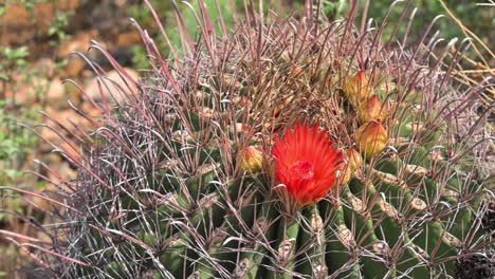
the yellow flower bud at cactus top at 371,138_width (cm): 2.2
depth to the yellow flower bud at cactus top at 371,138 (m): 0.702
